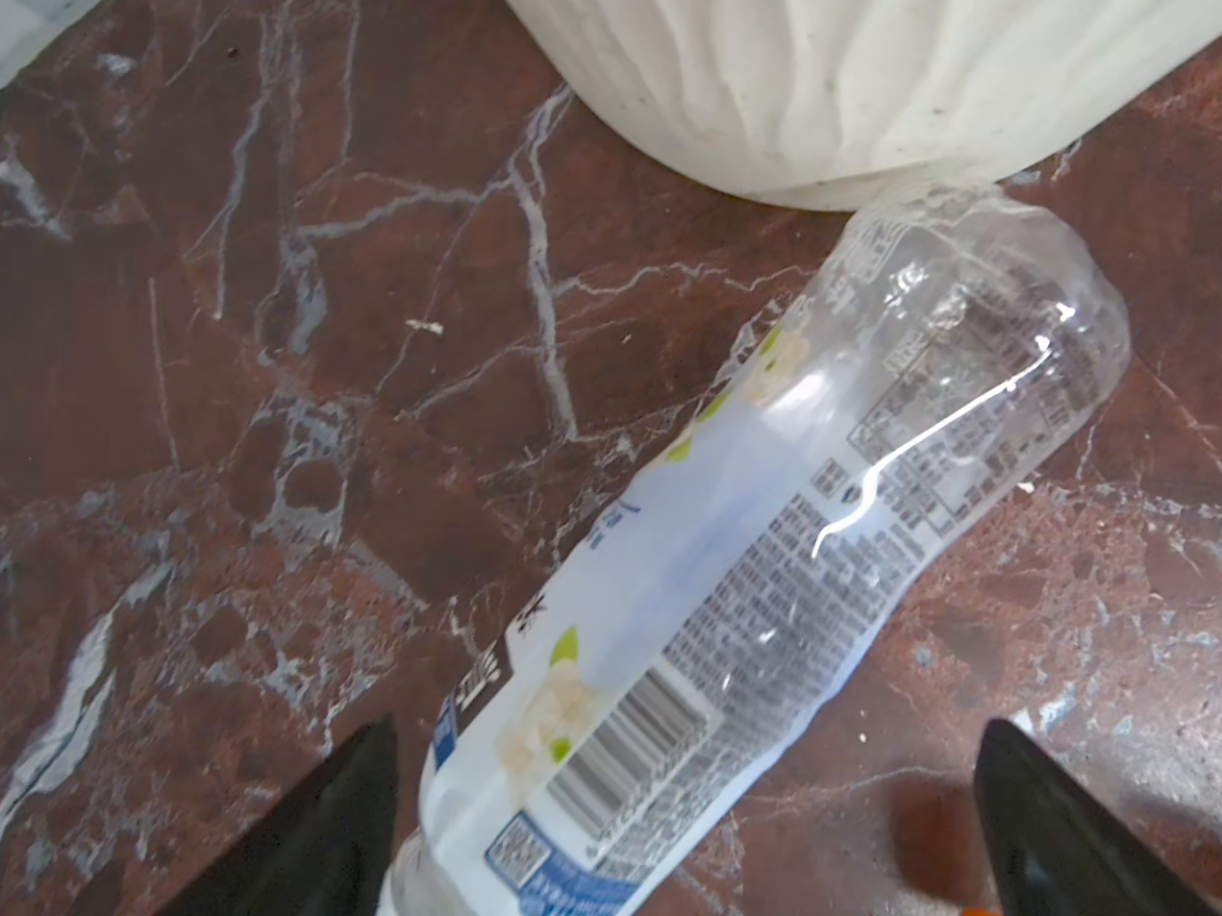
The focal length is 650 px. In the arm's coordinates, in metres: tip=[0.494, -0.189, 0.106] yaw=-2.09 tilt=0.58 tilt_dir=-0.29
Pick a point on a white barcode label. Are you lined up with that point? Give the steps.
White barcode label: pixel (609, 780)
Going straight down, the gripper lands at: (702, 693)
Gap right in the image ≈ -0.018 m
Gap up in the image ≈ -0.016 m
Image right, in the arm's axes = (cos(yaw), sin(yaw)) = (cos(-2.09), sin(-2.09)) = (-0.496, -0.868)
Image up, in the arm's axes = (-sin(yaw), cos(yaw)) = (0.868, -0.496)
Move = gap right × image right + gap up × image up = -0.018 × (-0.496, -0.868) + (-0.016) × (0.868, -0.496) = (-0.005, 0.024) m
Target = tip + move = (0.494, -0.189) + (-0.005, 0.024) = (0.489, -0.165) m
Distance to move = √((-0.005)² + 0.024²) = 0.025 m
Lined up (within 0.02 m)? 0.025 ≥ 0.02, so no
